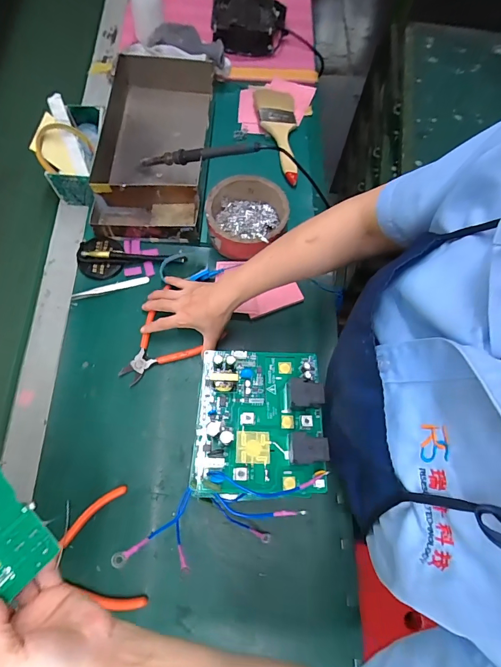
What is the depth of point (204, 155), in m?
0.555
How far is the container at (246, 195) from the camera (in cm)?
56.6
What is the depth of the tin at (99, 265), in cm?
56.1
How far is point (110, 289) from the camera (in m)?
0.542
